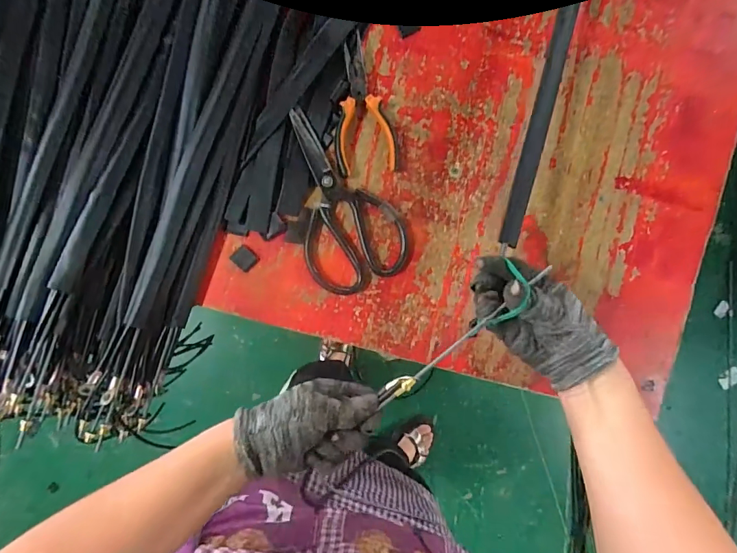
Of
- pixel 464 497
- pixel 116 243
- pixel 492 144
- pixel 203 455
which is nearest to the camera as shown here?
pixel 203 455

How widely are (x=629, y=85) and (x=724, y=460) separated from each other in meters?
1.324

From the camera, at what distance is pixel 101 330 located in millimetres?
458

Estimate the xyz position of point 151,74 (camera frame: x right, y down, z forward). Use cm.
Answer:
(-23.6, -21.9, 44.8)

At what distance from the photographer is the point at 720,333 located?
4.132ft

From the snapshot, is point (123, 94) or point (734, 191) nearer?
point (123, 94)

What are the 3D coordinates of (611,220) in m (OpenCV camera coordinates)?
(0.292, -0.067, 0.495)

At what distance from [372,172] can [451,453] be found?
41.16 inches

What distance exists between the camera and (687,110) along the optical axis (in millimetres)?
497

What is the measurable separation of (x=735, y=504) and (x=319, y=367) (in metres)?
1.329

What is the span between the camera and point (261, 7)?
0.455 metres

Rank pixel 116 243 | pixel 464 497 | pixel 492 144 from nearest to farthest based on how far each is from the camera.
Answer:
pixel 116 243
pixel 492 144
pixel 464 497

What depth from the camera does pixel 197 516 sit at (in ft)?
0.982

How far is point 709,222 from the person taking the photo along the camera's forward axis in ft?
1.625

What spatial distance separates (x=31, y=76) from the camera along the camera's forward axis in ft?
1.431

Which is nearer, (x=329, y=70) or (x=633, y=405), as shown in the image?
(x=633, y=405)

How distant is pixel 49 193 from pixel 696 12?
76.7cm

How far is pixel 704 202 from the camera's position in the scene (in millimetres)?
494

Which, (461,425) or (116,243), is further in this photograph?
(461,425)

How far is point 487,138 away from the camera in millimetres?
491

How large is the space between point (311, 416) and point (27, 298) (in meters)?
0.340

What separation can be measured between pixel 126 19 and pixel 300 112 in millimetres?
210

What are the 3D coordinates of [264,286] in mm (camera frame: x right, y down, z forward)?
(-122, 12, 483)
